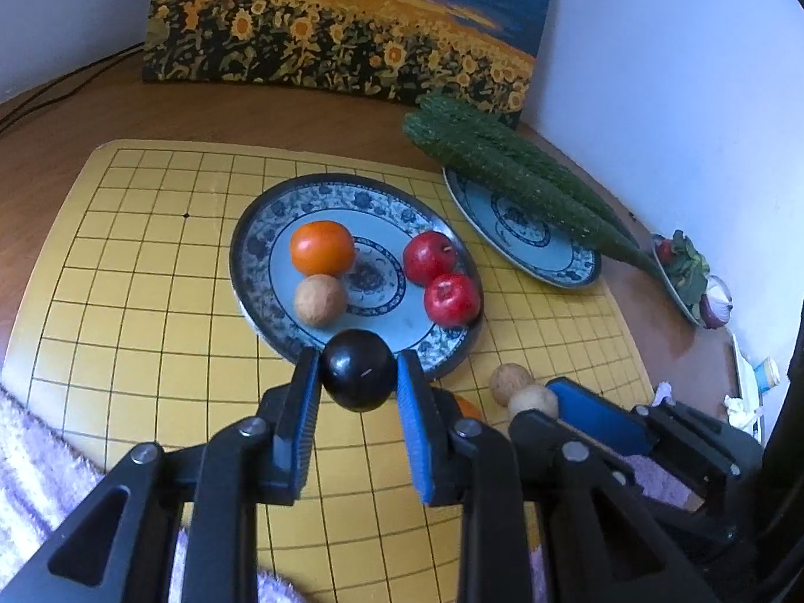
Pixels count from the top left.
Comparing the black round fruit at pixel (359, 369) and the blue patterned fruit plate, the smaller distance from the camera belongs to the black round fruit.
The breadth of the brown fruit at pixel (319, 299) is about 1 in.
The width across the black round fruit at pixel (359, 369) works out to 1 in.
